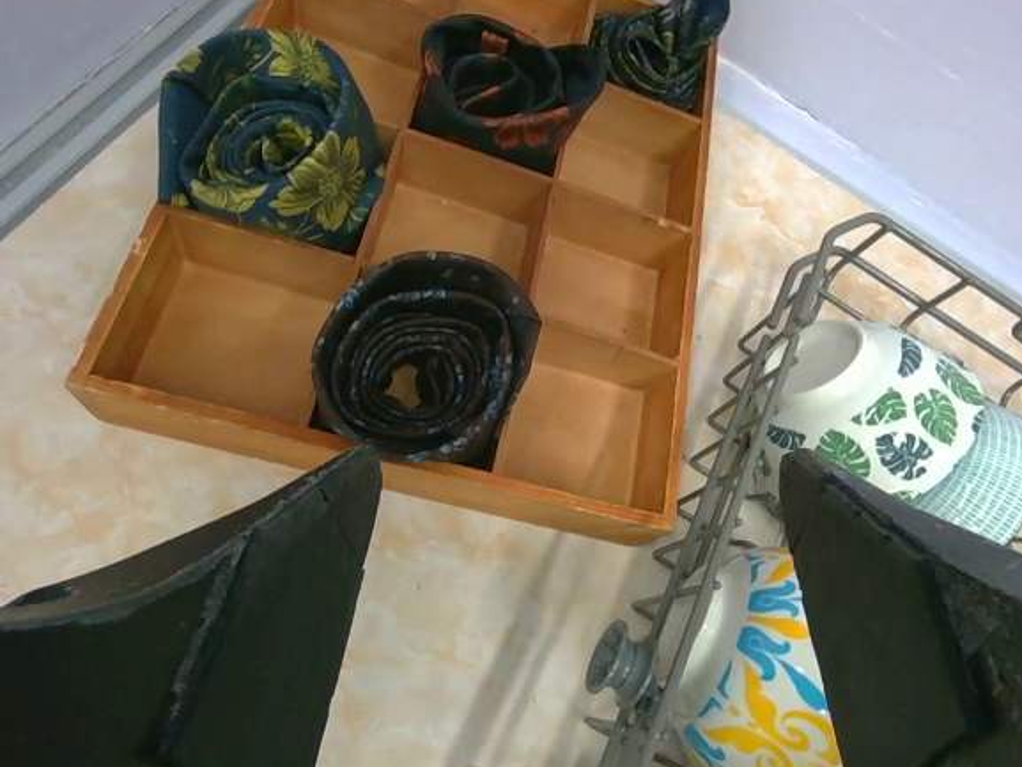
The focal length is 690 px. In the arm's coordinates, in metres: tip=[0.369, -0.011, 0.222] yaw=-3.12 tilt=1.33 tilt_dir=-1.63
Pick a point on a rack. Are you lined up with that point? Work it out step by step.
Rack: at (709, 539)
Spot straight below the gripper: (438, 596)
Error right in the image ≈ 0.105 m
Error up in the image ≈ 0.020 m
Image right, in the arm's axes = (cos(yaw), sin(yaw)) = (cos(-3.12), sin(-3.12)) = (-1.000, -0.022)
Image up, in the arm's axes = (-sin(yaw), cos(yaw)) = (0.022, -1.000)
Move = error right × image right + error up × image up = 0.105 × (-1.000, -0.022) + 0.020 × (0.022, -1.000) = (-0.105, -0.022) m
Target = tip + move = (0.369, -0.011) + (-0.105, -0.022) = (0.264, -0.033) m
Length of the move = √((-0.105)² + (-0.022)²) = 0.107 m
Lined up (within 0.02 m)? 0.107 ≥ 0.02, so no
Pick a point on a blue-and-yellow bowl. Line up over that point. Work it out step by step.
Blue-and-yellow bowl: at (780, 698)
Spot straight below the gripper: (438, 596)
Error right in the image ≈ 0.108 m
Error up in the image ≈ -0.044 m
Image right, in the arm's axes = (cos(yaw), sin(yaw)) = (cos(-3.12), sin(-3.12)) = (-1.000, -0.022)
Image up, in the arm's axes = (-sin(yaw), cos(yaw)) = (0.022, -1.000)
Move = error right × image right + error up × image up = 0.108 × (-1.000, -0.022) + (-0.044) × (0.022, -1.000) = (-0.109, 0.042) m
Target = tip + move = (0.369, -0.011) + (-0.109, 0.042) = (0.260, 0.031) m
Length of the move = √((-0.109)² + 0.042²) = 0.117 m
Lined up before moving (within 0.02 m)? 0.117 ≥ 0.02, so no
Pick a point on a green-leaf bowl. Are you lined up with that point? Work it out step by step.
Green-leaf bowl: at (868, 404)
Spot straight below the gripper: (438, 596)
Error right in the image ≈ 0.170 m
Error up in the image ≈ 0.077 m
Image right, in the arm's axes = (cos(yaw), sin(yaw)) = (cos(-3.12), sin(-3.12)) = (-1.000, -0.022)
Image up, in the arm's axes = (-sin(yaw), cos(yaw)) = (0.022, -1.000)
Move = error right × image right + error up × image up = 0.170 × (-1.000, -0.022) + 0.077 × (0.022, -1.000) = (-0.168, -0.081) m
Target = tip + move = (0.369, -0.011) + (-0.168, -0.081) = (0.201, -0.092) m
Length of the move = √((-0.168)² + (-0.081)²) = 0.187 m
Lined up (within 0.02 m)? 0.187 ≥ 0.02, so no
